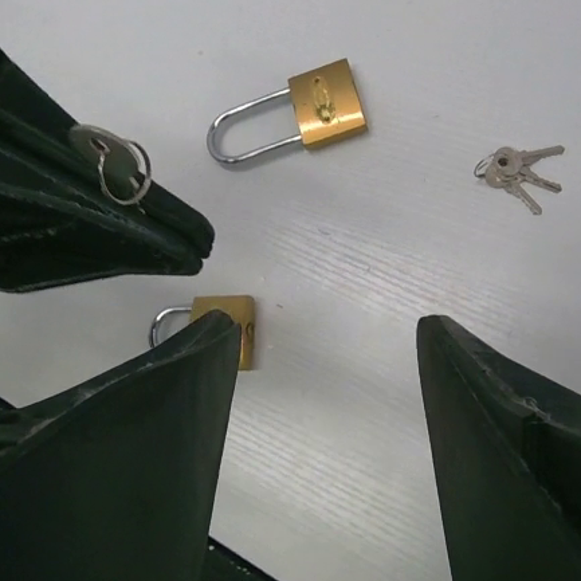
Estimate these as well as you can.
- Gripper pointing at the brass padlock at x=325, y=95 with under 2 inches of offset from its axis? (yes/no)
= no
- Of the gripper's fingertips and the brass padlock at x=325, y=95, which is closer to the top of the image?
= the brass padlock at x=325, y=95
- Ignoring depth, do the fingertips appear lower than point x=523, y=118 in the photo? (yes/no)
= yes
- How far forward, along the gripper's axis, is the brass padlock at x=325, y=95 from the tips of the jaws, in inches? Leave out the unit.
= 9.3
